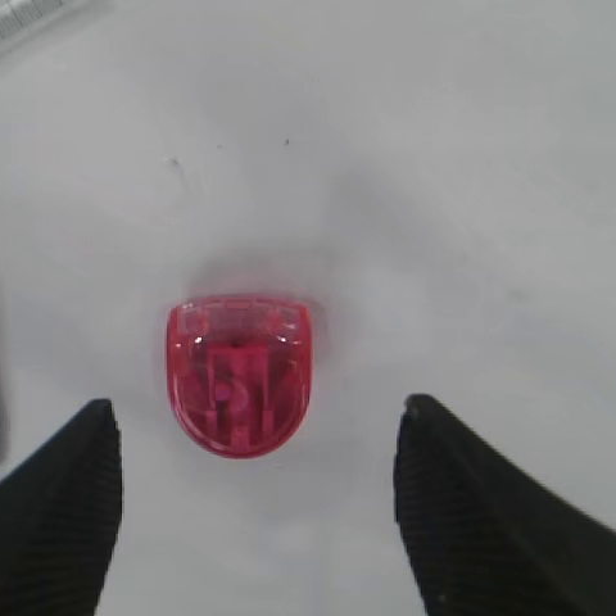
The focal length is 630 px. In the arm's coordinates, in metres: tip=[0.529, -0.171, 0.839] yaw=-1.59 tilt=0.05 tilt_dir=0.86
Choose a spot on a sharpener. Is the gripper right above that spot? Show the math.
Sharpener: at (238, 374)
Spot straight below the gripper: (256, 328)
Offset right in the image ≈ -0.004 m
Offset up in the image ≈ -0.011 m
Image right, in the arm's axes = (cos(yaw), sin(yaw)) = (cos(-1.59), sin(-1.59)) = (-0.019, -1.000)
Image up, in the arm's axes = (-sin(yaw), cos(yaw)) = (1.000, -0.019)
Move = offset right × image right + offset up × image up = -0.004 × (-0.019, -1.000) + (-0.011) × (1.000, -0.019) = (-0.011, 0.004) m
New position = tip + move = (0.529, -0.171) + (-0.011, 0.004) = (0.518, -0.167) m
Length of the move = √((-0.011)² + 0.004²) = 0.012 m
Lined up (within 0.02 m)? 0.012 < 0.02, so yes
